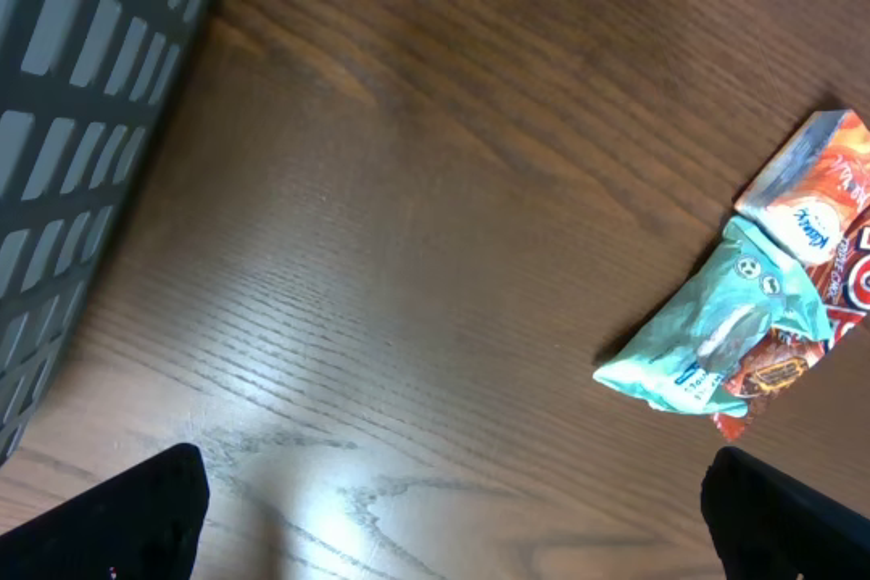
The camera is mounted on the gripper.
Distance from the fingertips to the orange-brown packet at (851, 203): 30 cm.
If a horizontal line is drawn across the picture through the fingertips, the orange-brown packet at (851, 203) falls above it.
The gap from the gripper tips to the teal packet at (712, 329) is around 24 cm.
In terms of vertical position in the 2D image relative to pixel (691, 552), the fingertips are further up.
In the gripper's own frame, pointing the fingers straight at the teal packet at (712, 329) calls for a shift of 14 cm right and 7 cm down.
